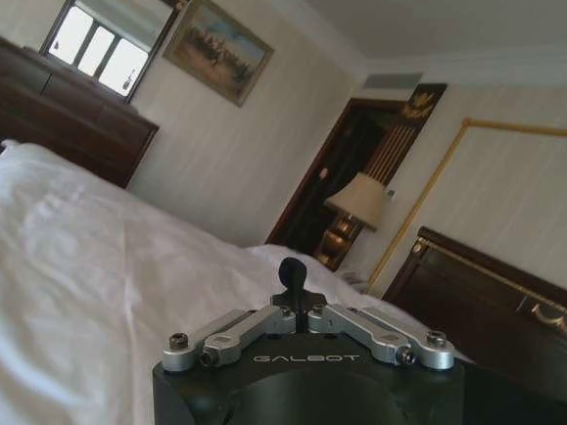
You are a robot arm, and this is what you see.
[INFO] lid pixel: Not found
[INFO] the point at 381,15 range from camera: 3.0 m
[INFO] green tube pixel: Not in this picture
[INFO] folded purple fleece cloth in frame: No
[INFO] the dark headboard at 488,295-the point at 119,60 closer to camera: The dark headboard at 488,295
